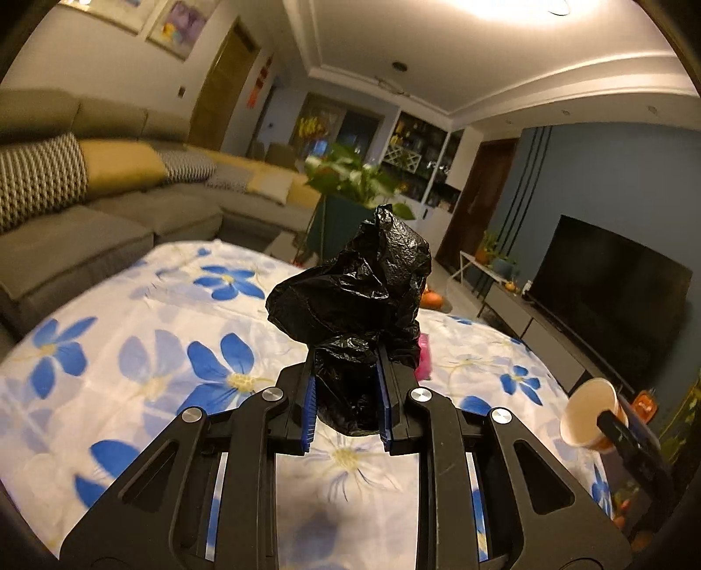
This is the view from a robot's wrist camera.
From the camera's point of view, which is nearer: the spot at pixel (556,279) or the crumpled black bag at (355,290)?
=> the crumpled black bag at (355,290)
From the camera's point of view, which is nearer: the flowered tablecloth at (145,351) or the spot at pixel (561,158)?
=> the flowered tablecloth at (145,351)
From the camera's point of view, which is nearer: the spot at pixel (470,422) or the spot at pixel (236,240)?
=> the spot at pixel (470,422)
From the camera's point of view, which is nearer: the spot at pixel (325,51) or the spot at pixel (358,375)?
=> the spot at pixel (358,375)
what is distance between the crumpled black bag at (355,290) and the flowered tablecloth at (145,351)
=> 7.3 inches
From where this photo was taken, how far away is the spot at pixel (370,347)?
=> 4.0 inches
